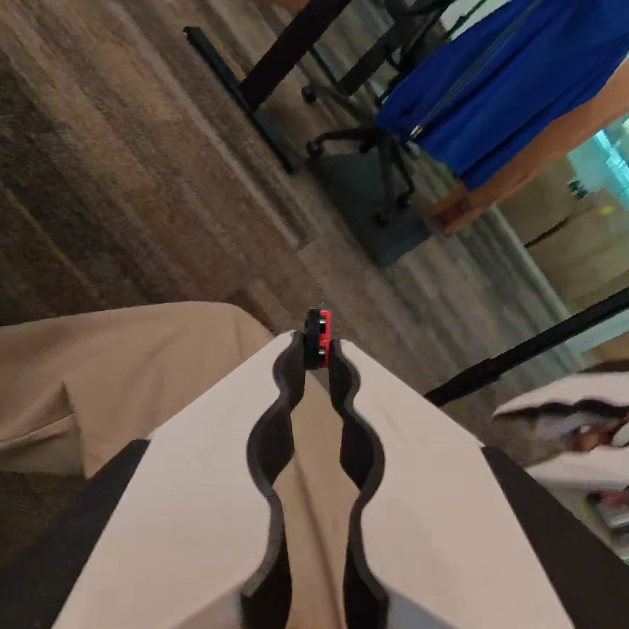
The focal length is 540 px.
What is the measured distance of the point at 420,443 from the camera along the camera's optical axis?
0.092 meters

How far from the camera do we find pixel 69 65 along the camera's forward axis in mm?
1409

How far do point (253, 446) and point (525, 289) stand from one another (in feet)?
12.885

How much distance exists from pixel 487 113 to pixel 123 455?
6.651 ft

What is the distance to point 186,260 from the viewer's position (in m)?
1.336

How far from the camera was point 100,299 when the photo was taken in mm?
1086

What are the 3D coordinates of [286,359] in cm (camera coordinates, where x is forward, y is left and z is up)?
(12.0, 0.6, -1.1)

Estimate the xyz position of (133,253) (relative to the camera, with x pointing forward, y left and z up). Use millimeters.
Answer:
(1225, 399, 121)

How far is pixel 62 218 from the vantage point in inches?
44.69

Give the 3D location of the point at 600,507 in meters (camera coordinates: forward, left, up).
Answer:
(2.564, -1.451, -0.995)

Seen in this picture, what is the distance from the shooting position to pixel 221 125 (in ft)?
5.925

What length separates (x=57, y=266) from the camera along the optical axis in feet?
3.469

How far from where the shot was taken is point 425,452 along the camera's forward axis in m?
0.090

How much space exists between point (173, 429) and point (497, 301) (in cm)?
315.5

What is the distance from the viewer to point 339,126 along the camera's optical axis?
8.466ft
